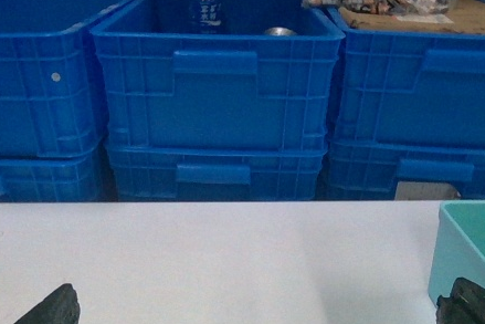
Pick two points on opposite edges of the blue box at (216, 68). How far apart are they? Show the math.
Real span: about 28.9 cm
Opposite edges: (103, 67), (331, 71)
Apparent span = sqrt((331 - 103)^2 + (71 - 67)^2) = 228 px
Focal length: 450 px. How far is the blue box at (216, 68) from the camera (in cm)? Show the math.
Depth = focal length * real span / apparent span = 450 * 28.9 / 228 = 57.0 cm
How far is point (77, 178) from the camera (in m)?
0.593
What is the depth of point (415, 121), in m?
0.630
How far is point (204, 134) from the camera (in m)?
0.611
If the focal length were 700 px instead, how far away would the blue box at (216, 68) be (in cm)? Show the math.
Depth = focal length * real span / apparent span = 700 * 28.9 / 228 = 88.7 cm
